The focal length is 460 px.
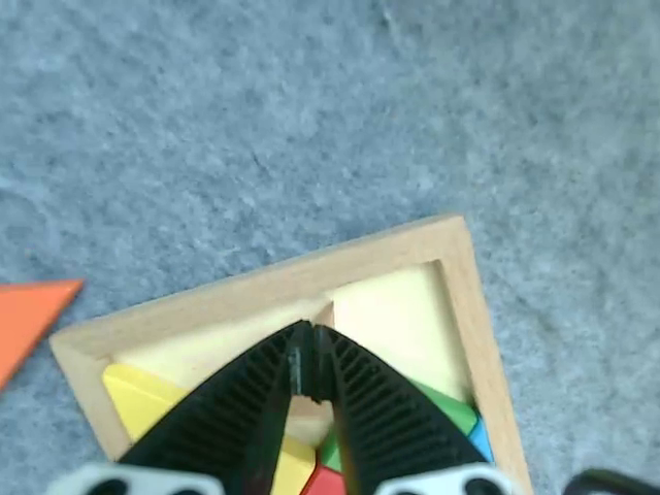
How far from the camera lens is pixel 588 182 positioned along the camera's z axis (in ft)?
0.440

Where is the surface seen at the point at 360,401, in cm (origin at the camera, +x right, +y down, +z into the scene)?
(0.4, 3.2, 9.6)

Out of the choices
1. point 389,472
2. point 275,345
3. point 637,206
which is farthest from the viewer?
point 637,206

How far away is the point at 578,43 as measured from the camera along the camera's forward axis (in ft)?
0.412

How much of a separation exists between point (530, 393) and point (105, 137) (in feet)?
0.484

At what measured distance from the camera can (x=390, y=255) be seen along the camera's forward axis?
0.128 meters

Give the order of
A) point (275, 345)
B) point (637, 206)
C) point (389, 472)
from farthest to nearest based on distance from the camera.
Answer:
point (637, 206)
point (275, 345)
point (389, 472)

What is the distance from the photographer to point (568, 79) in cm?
12.8

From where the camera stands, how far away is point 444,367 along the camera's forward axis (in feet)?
0.463

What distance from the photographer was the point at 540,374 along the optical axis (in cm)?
14.8

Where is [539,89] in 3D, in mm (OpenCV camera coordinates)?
(54, -43, 128)

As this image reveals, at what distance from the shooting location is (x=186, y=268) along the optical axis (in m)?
0.136

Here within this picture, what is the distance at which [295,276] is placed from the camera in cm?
13.1

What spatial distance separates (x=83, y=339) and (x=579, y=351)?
0.148 metres

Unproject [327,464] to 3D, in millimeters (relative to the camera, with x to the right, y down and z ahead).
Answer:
(-5, 66, 141)

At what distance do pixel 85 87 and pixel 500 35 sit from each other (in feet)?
0.365

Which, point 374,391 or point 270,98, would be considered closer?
point 374,391

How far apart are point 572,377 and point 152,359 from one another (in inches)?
5.13

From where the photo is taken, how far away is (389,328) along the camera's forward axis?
5.47 inches

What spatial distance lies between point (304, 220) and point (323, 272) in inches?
0.64

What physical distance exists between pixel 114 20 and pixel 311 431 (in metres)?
0.129

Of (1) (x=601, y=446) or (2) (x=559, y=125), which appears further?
(1) (x=601, y=446)

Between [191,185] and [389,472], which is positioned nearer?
[389,472]
